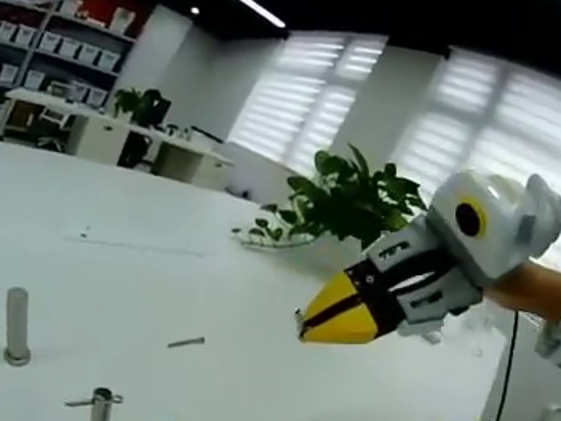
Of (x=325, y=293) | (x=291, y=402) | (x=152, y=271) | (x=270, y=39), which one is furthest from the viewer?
(x=270, y=39)

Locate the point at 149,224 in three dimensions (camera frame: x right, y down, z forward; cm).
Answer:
(-27.1, 2.1, 67.0)

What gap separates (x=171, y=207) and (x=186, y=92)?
5.135m

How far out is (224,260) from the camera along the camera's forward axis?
0.669 m

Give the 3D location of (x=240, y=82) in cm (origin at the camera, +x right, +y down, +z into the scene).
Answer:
(-59.4, -189.7, 473.4)

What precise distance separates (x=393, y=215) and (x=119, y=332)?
738mm

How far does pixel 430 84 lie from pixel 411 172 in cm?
89.3

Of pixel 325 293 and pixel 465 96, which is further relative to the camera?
pixel 465 96

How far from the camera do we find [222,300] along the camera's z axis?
0.501m

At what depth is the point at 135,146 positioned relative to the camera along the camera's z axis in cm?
372.2

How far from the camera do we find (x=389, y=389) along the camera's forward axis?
445mm

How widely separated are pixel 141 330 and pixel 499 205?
35.7 cm

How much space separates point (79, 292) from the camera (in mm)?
345

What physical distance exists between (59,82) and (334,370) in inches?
198.19

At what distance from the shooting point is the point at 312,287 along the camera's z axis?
0.760m

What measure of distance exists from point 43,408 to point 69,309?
142 millimetres

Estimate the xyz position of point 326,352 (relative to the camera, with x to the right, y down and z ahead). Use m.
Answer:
(0.070, 0.215, 0.481)

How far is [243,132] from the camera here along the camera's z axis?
4302mm

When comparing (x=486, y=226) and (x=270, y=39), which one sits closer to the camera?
(x=486, y=226)

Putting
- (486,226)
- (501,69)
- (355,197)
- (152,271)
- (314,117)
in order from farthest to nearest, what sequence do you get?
1. (314,117)
2. (501,69)
3. (355,197)
4. (152,271)
5. (486,226)

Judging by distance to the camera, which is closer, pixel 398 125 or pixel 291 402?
pixel 291 402

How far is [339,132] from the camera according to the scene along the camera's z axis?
3268mm

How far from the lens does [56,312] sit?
0.291 m
